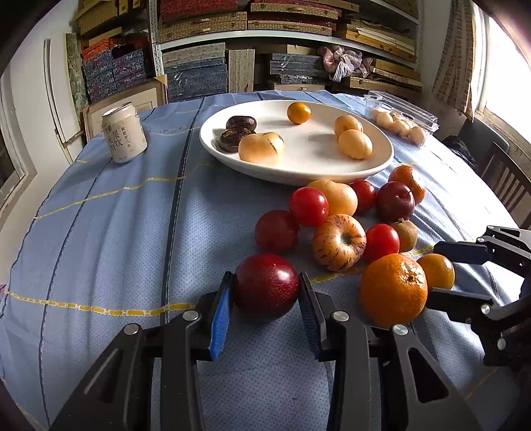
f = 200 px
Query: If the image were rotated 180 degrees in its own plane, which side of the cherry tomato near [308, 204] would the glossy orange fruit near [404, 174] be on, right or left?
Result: Left
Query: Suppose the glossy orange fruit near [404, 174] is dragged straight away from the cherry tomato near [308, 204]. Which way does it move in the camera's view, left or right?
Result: Right
